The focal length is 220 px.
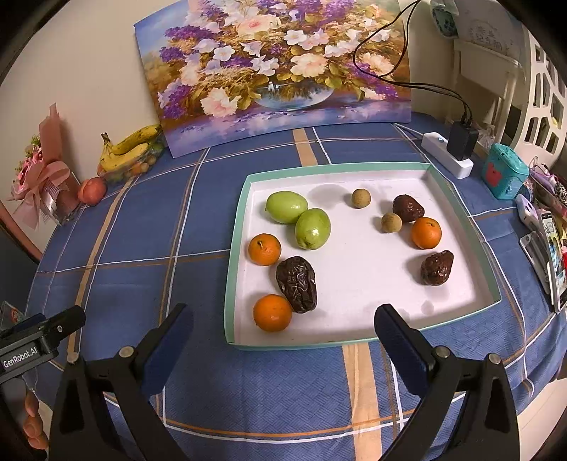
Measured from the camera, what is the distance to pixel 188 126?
40.7cm

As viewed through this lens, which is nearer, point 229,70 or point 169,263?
point 169,263

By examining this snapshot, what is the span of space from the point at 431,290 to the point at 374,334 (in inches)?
3.25

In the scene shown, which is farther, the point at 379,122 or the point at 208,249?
the point at 379,122

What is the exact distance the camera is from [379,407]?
0.14 m

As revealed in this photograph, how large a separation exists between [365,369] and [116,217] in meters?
0.50

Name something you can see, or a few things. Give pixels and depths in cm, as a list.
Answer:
- big blue tablecloth (149,227): 32.1 cm
- white tray (461,213): 21.4 cm

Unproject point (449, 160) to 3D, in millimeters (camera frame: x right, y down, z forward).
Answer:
(307, -152, 289)

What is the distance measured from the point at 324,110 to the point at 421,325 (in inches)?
17.09

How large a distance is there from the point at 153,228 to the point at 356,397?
14.40 inches

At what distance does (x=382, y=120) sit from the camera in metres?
0.41

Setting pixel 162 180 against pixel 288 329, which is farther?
pixel 162 180

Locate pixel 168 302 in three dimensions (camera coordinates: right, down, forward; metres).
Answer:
(-0.141, 0.073, 0.237)

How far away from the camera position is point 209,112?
39.2 centimetres

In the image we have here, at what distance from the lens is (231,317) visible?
19.5 cm

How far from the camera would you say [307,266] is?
0.20 m

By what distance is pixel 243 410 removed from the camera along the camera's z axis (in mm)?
158

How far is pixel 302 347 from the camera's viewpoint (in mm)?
172
